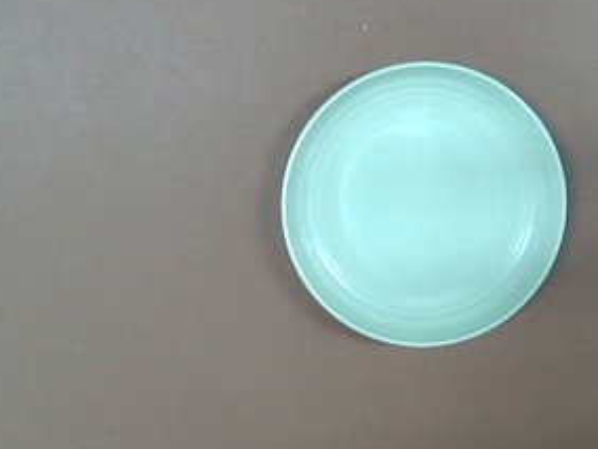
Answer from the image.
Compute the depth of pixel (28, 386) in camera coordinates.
Pixel (28, 386) sits about 59.6 cm away.

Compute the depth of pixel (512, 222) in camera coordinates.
Pixel (512, 222) sits about 53.7 cm away.

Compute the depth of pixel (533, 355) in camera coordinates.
Pixel (533, 355) sits about 55.5 cm away.

